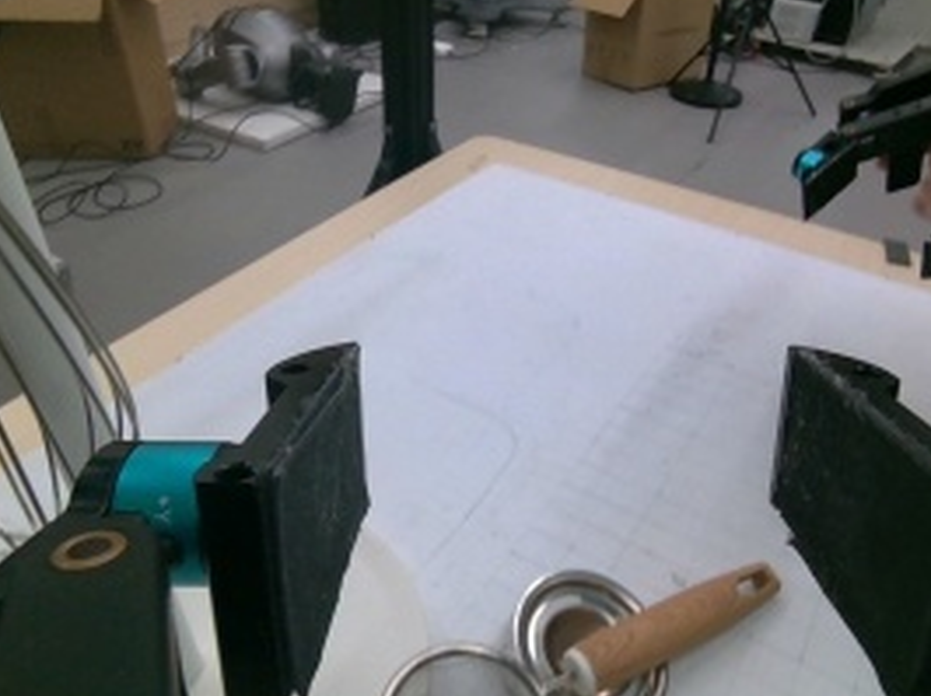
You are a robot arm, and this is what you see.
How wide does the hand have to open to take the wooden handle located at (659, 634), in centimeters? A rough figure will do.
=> 2
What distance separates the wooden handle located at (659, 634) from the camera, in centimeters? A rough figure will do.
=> 32
